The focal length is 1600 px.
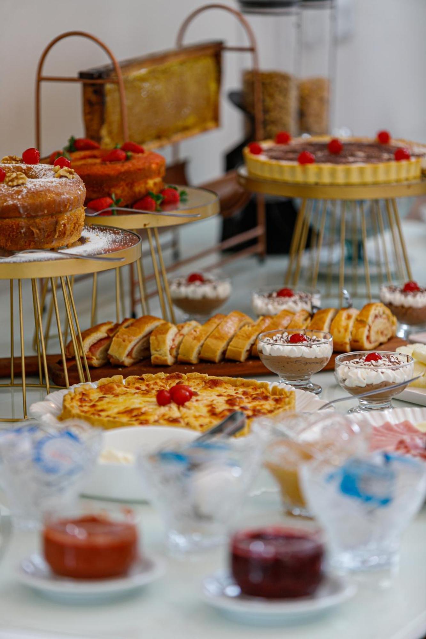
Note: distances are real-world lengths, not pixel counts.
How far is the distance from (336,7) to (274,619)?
9.00 meters

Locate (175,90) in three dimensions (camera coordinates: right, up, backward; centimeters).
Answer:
(-17, 106, -738)

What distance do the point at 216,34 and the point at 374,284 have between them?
2994 millimetres

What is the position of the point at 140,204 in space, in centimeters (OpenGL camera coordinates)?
(-21, 34, -472)

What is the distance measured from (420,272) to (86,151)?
2.69m

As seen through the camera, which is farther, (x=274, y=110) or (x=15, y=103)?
(x=274, y=110)

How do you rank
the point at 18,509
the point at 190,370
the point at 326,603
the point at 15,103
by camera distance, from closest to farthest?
the point at 326,603, the point at 18,509, the point at 190,370, the point at 15,103

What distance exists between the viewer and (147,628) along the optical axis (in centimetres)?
235

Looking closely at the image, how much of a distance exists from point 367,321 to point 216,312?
1.60m

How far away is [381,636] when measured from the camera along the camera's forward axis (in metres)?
2.34

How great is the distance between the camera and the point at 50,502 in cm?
260

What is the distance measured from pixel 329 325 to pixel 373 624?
8.01 feet

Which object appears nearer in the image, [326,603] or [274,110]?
[326,603]

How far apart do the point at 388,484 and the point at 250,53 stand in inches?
290

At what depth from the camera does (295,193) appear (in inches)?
223

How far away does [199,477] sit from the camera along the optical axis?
8.03 feet

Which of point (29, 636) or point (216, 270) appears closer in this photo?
point (29, 636)

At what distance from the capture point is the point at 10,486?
8.59 feet

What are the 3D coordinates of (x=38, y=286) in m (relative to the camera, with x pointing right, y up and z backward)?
(-0.70, 0.13, -6.47)

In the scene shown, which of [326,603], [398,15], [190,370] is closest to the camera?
[326,603]

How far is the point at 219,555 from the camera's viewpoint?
2625mm

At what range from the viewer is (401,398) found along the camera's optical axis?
4.08 metres

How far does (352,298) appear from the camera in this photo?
682cm
